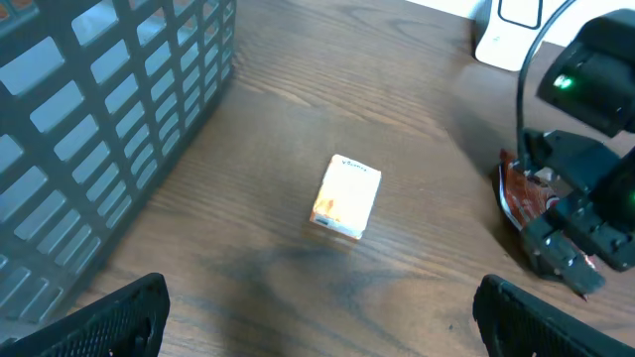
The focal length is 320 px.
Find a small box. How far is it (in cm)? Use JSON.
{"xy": [347, 193], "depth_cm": 31.1}
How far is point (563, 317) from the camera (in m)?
0.068
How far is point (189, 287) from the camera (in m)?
0.263
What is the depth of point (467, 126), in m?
0.431
